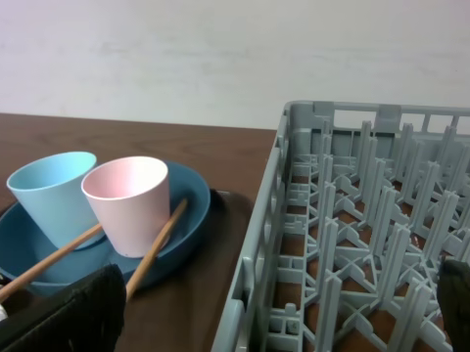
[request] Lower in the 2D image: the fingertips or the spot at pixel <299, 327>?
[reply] The spot at pixel <299, 327> is lower in the 2D image.
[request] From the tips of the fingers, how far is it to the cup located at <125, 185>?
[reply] It's 27.5 cm.
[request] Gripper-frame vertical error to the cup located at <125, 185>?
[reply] The gripper should go 7.3 cm down.
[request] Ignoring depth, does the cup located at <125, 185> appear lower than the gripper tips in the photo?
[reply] No.
